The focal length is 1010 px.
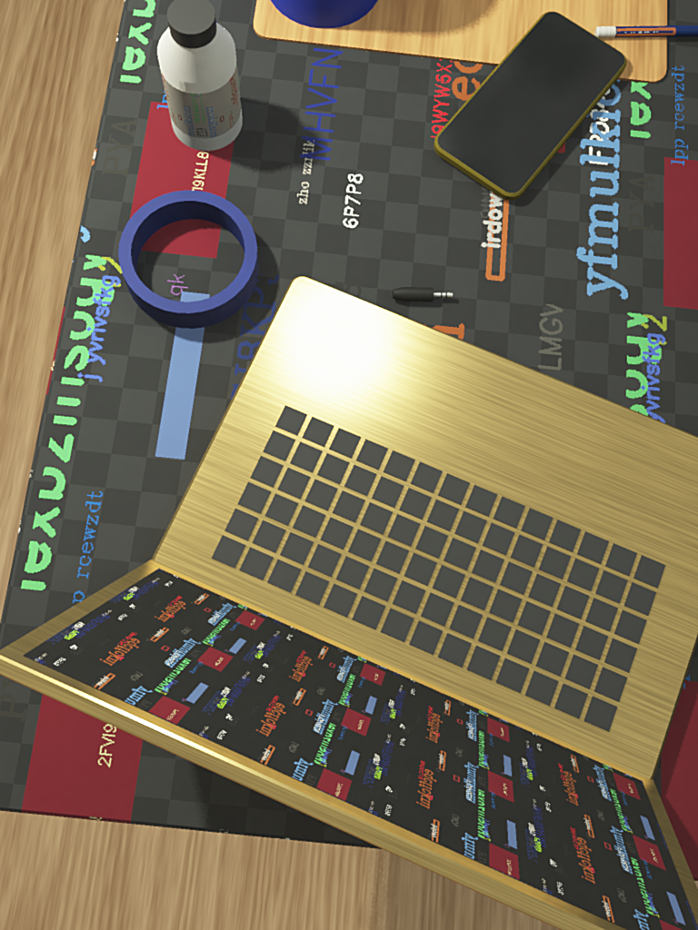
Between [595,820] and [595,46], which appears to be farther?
[595,46]

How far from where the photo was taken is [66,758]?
23.63 inches

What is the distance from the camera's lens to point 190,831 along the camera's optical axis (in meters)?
1.37

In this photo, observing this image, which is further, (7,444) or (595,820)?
(7,444)

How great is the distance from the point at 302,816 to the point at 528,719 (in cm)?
14.6

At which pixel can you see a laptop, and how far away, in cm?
(419, 614), 62.2 cm

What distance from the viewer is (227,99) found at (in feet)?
2.24

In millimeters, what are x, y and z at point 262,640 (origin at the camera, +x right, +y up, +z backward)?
(-49, -98, -565)

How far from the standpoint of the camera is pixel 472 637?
24.33 inches

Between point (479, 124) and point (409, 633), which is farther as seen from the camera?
point (479, 124)

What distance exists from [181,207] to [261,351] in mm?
119

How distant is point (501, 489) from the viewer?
0.65 m

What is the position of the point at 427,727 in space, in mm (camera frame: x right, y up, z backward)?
(42, -140, -538)

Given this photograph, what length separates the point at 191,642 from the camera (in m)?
0.52

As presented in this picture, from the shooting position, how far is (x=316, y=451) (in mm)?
649

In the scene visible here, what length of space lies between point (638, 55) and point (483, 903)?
1082mm

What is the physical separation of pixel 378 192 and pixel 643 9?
26.3 centimetres

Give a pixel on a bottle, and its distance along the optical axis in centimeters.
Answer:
(200, 76), 65.2 centimeters

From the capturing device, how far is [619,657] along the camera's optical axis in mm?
618
